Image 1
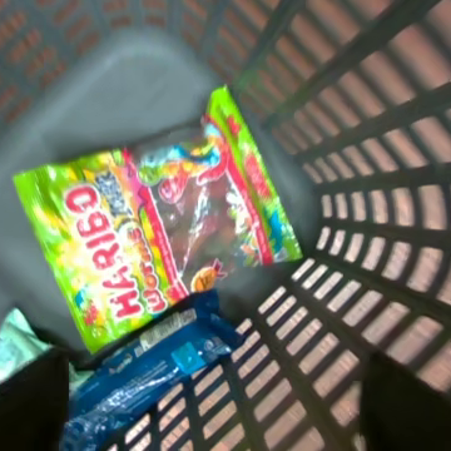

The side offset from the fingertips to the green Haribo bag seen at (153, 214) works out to 43 mm left.
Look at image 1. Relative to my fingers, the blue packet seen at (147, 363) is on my left.
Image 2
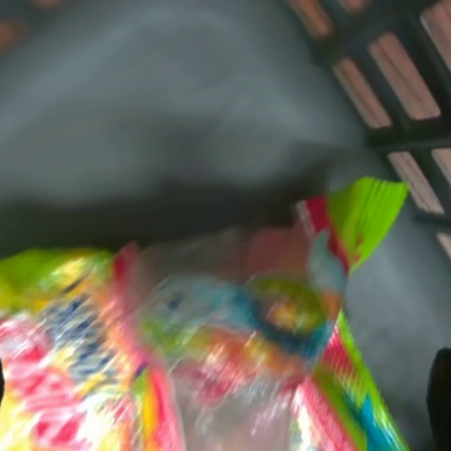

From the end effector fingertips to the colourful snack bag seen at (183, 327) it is 43 mm.
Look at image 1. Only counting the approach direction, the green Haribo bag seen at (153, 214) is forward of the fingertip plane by 213 mm.
